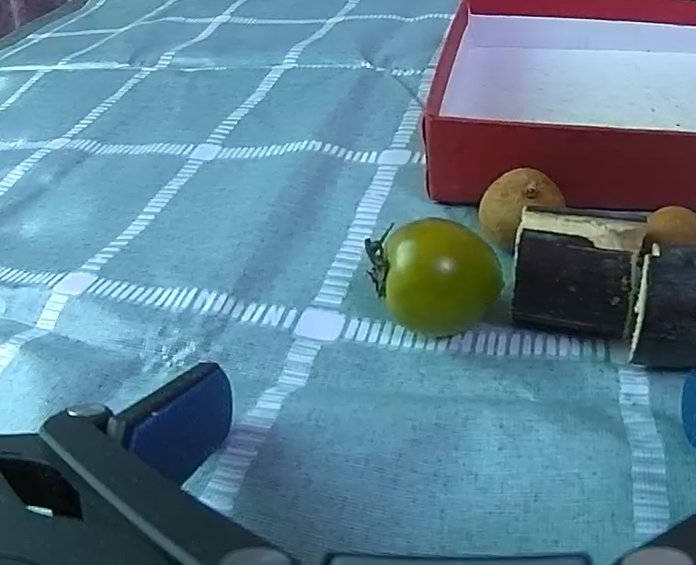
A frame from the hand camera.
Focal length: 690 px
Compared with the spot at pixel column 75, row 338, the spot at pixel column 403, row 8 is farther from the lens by ten inches.
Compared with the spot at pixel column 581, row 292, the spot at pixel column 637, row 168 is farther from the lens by two inches.
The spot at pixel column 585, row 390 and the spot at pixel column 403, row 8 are fifteen inches apart.
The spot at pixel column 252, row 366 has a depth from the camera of seven inches.
